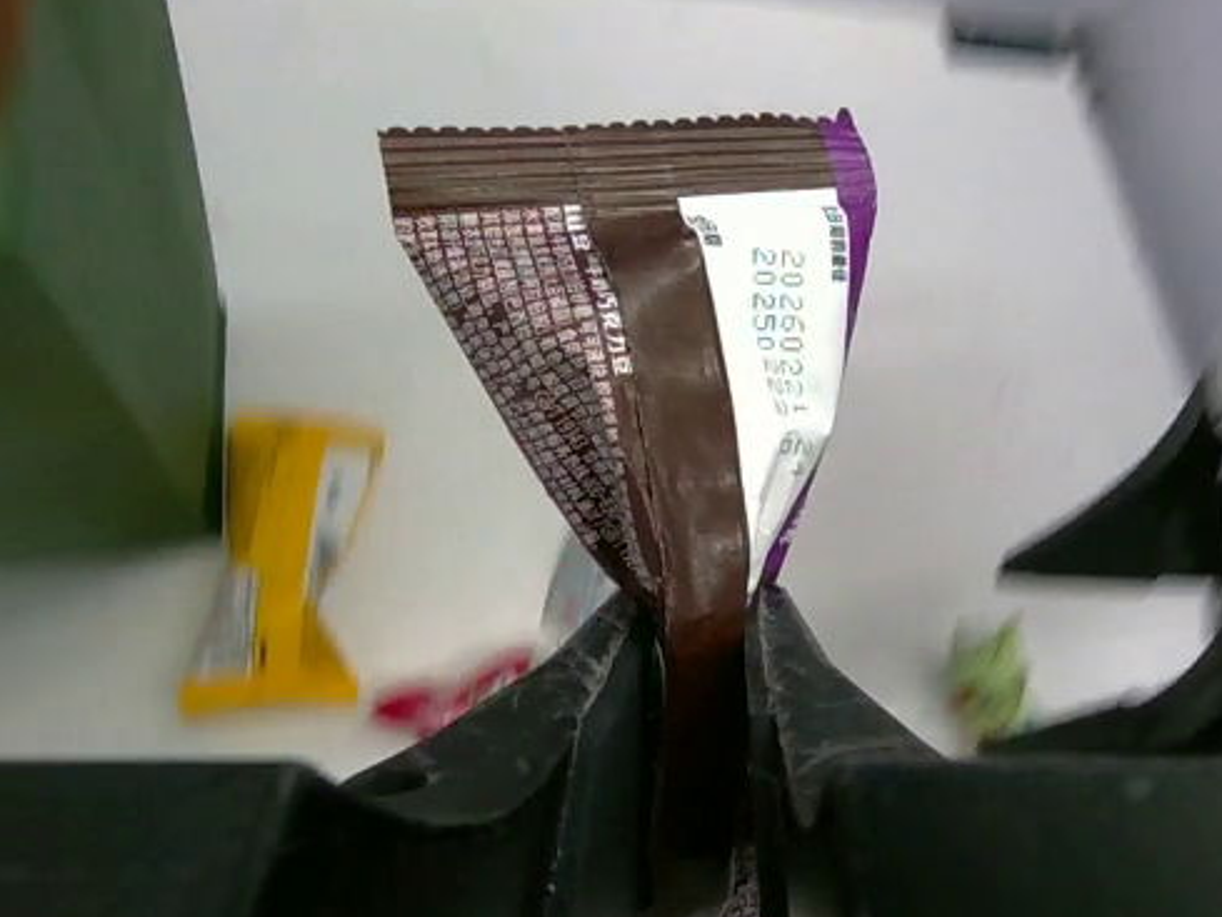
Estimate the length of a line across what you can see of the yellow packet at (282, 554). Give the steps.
Actual size ≈ 12.3 cm
Edge pixels: (268, 703), (295, 417)
Apparent size = √((295 - 268)² + (703 - 417)²) = 287 px
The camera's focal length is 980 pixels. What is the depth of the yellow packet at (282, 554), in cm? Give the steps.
Depth = focal length × actual size / apparent size = 980 × 12.3 / 287 = 42.0 cm
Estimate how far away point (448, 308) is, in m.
0.13
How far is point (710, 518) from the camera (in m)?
0.12
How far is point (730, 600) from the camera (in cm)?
12.4
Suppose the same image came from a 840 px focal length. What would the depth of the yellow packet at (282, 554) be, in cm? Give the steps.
Depth = focal length × actual size / apparent size = 840 × 12.3 / 287 = 36.0 cm
